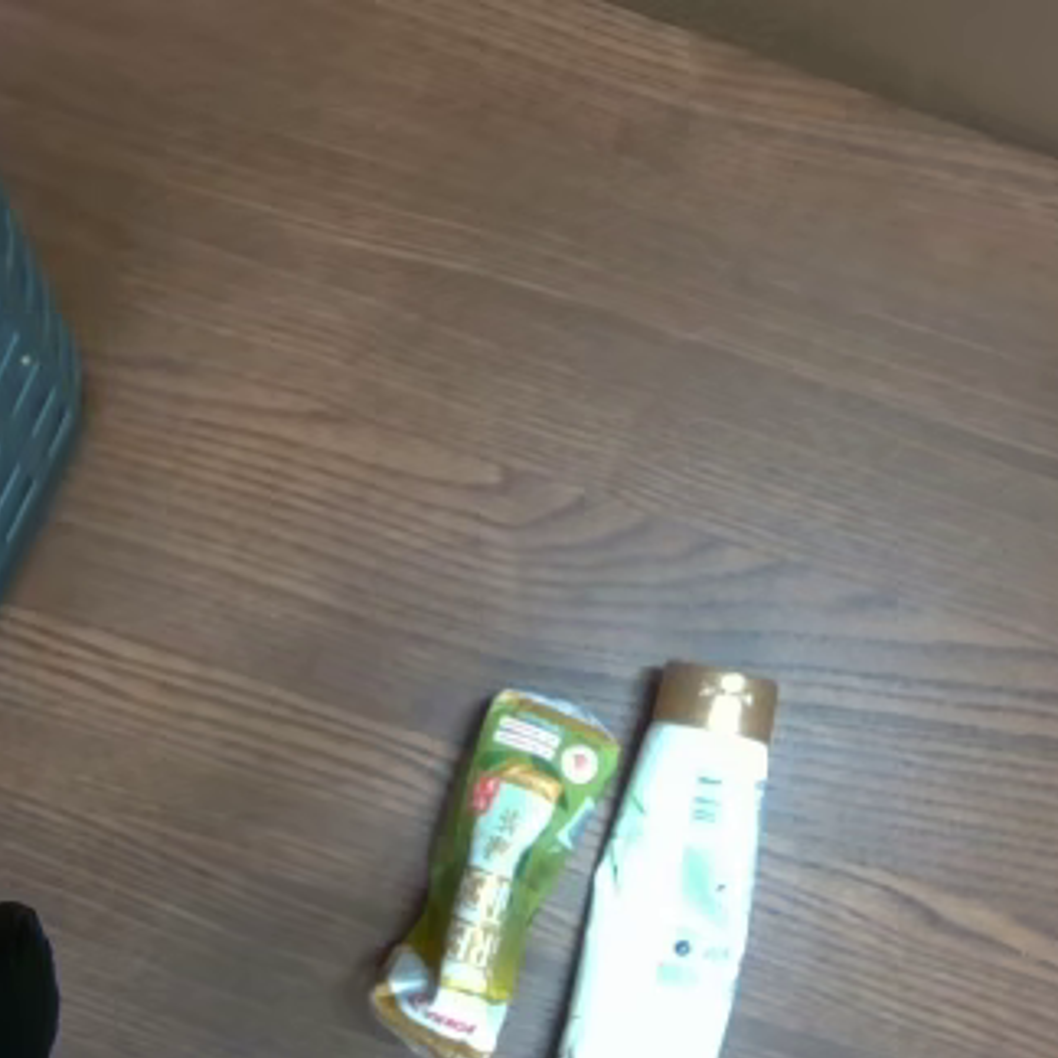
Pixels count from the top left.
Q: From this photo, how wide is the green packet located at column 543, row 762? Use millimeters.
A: 45 mm
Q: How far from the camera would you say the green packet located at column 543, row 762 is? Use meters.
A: 0.399 m
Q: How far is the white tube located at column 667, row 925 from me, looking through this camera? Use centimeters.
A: 40.7 cm
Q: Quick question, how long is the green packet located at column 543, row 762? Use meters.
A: 0.137 m
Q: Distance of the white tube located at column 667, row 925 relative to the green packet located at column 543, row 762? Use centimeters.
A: 8.0 cm
